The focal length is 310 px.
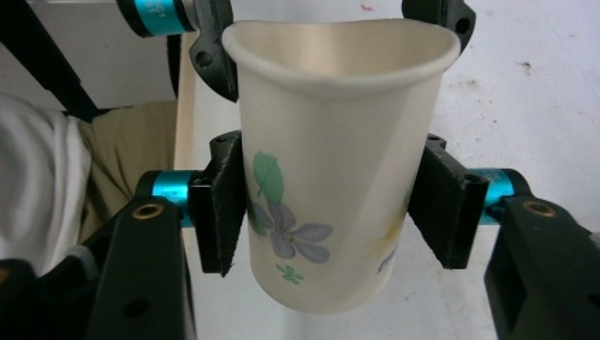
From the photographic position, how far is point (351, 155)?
0.065m

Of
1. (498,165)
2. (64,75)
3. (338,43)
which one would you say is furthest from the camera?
(64,75)

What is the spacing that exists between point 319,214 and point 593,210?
0.700 ft

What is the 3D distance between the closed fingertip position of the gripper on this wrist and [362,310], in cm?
9.2

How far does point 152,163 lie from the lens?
0.993ft

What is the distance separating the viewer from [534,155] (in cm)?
20.7

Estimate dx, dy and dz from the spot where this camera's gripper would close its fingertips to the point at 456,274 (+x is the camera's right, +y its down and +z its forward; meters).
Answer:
(0.081, 0.053, 0.062)

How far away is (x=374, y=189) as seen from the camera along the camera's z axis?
0.072m

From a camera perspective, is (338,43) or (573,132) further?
(573,132)

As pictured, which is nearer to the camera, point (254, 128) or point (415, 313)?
point (254, 128)

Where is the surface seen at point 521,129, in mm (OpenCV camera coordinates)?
(157, -28, 216)

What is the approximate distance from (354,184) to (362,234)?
17mm

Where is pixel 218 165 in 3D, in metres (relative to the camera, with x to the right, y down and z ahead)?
(-0.022, -0.001, 0.082)

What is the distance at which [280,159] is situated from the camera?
7.0 centimetres

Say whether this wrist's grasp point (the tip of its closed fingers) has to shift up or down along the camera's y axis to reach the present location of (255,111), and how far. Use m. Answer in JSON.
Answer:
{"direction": "up", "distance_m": 0.019}

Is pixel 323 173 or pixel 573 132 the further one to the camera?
pixel 573 132

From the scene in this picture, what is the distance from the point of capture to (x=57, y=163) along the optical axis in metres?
0.278

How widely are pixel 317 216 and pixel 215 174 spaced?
0.089ft

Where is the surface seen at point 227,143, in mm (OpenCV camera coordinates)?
(-22, -8, 93)

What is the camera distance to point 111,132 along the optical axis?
318 mm

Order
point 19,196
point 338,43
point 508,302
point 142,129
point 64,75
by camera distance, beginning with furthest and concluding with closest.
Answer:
point 64,75 > point 142,129 > point 19,196 > point 338,43 > point 508,302

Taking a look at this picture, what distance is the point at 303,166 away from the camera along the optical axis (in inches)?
2.67

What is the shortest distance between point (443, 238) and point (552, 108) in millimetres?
214

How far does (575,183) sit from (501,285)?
0.186 m

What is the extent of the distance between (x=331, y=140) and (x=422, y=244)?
14.5 cm

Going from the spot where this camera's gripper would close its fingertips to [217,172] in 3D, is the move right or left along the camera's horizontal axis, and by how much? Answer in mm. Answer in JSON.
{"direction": "left", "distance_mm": 30}

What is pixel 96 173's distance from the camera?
291 mm
